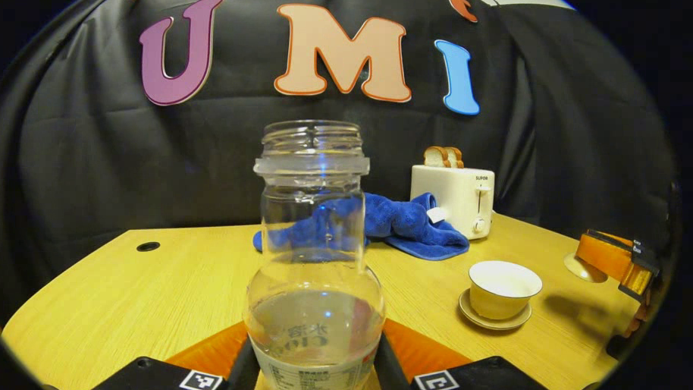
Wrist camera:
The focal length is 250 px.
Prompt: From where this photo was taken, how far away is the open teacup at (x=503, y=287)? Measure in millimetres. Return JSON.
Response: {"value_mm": 179}

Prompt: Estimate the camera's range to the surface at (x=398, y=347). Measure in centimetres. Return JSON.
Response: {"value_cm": 9.6}

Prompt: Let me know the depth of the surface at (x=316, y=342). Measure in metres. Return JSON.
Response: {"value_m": 0.078}

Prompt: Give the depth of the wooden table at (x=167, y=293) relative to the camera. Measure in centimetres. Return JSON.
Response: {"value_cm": 22.2}

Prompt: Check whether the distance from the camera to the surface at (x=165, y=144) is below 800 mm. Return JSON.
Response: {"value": true}

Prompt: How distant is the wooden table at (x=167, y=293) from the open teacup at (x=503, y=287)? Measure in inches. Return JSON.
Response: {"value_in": 15.2}

